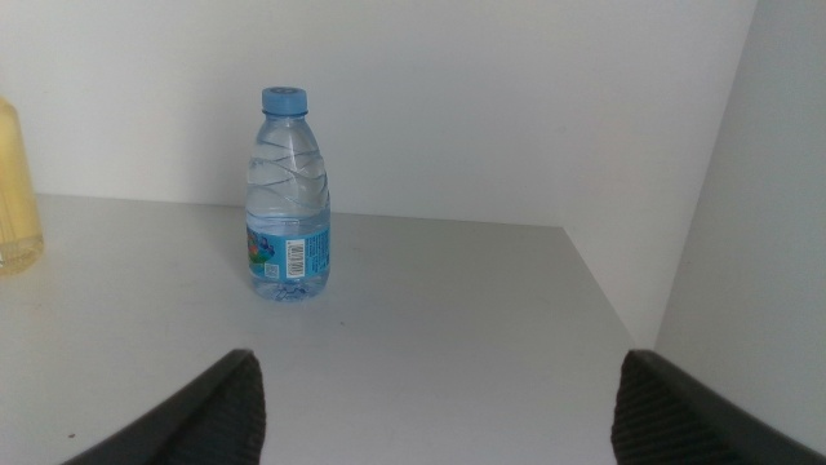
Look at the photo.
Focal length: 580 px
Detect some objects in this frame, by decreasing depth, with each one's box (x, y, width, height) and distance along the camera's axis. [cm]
- yellow bottle: [0, 97, 44, 178]; 49.5 cm
- clear plastic water bottle: [247, 87, 83, 214]; 46.1 cm

